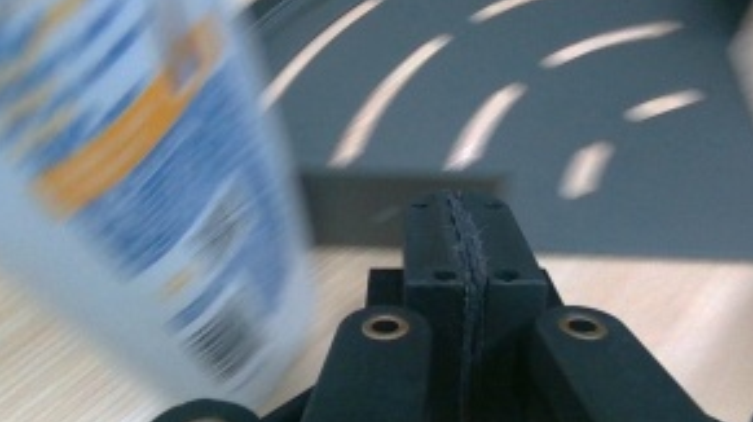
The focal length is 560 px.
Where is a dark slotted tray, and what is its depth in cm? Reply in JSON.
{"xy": [560, 99], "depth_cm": 21.3}
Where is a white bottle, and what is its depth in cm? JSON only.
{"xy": [58, 117], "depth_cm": 7.0}
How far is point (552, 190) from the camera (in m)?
0.19
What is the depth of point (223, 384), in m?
0.13
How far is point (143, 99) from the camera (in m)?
0.08
